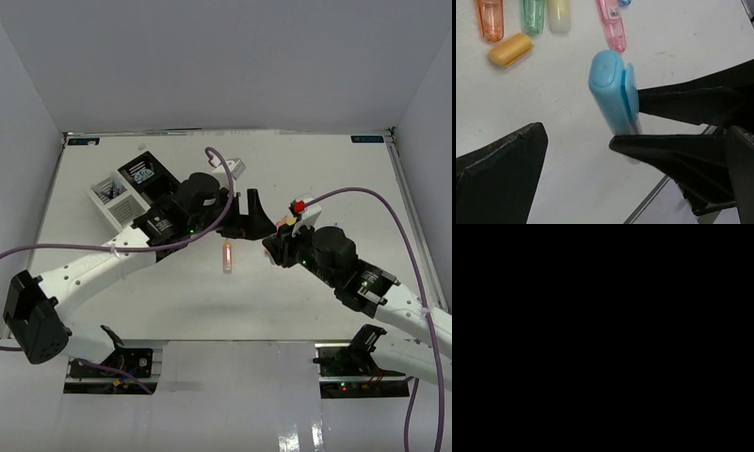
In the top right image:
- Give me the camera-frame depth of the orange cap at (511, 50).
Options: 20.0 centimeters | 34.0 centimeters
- 34.0 centimeters
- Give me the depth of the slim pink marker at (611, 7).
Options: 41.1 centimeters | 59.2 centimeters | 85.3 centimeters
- 41.1 centimeters
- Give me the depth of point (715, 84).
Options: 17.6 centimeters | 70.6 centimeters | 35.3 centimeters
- 17.6 centimeters
